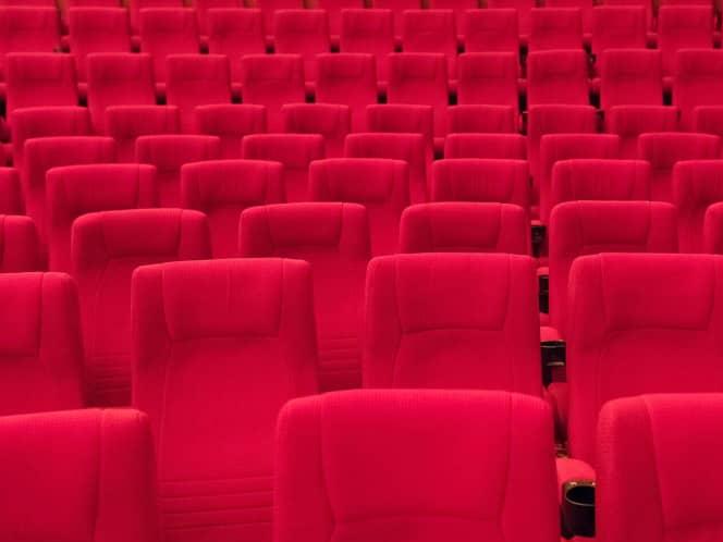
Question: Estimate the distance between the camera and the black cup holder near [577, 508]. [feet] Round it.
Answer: 9

